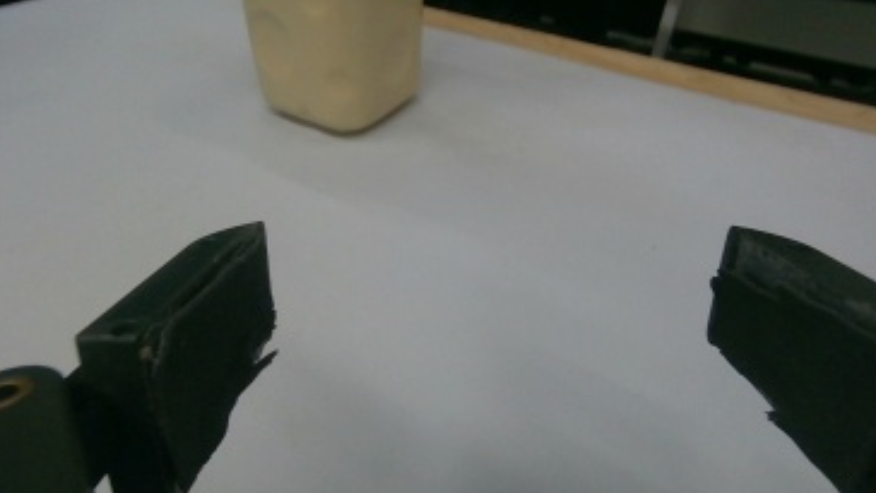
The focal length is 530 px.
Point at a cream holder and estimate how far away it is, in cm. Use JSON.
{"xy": [330, 27], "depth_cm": 26.5}
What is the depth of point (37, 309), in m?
0.207
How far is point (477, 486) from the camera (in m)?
0.159
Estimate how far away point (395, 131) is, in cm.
31.9
